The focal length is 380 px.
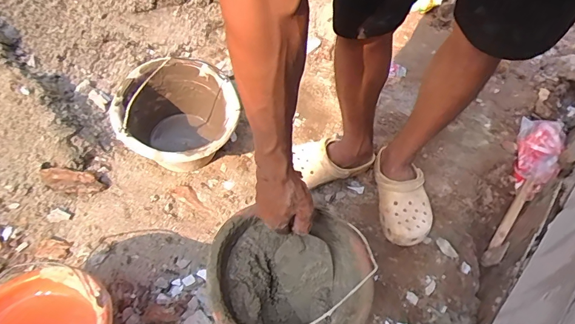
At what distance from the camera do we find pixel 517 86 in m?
1.113

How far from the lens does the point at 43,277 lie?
1.895ft

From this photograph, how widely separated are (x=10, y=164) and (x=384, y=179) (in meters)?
0.811

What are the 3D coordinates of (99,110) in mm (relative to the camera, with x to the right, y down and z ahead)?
(-449, -122, 900)

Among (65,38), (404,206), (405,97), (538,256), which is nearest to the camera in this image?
(538,256)

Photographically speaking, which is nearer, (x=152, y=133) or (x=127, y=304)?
(x=127, y=304)

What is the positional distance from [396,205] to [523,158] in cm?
42.9

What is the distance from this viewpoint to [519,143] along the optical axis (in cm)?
99.6

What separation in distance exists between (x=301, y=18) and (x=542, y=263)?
0.562 m

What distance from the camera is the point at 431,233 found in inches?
31.99

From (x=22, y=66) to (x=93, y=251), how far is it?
479mm

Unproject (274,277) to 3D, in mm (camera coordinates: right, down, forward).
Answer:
(-21, 190, 620)

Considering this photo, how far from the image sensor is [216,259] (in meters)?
0.573

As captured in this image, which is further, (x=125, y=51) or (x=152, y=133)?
(x=125, y=51)

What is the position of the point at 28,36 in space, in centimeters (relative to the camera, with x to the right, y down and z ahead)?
(-60.5, -29.3, 88.4)

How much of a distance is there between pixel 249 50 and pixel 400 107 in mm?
750

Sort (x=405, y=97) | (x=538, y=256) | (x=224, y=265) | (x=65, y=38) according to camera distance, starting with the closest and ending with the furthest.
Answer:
(x=224, y=265) → (x=538, y=256) → (x=65, y=38) → (x=405, y=97)

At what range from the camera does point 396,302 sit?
72.4cm

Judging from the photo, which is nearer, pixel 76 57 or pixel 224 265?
pixel 224 265

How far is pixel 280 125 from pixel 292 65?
0.232 feet

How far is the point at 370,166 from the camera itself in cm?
91.1

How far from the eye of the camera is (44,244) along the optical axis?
0.752 metres

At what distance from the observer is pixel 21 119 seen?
0.802 m
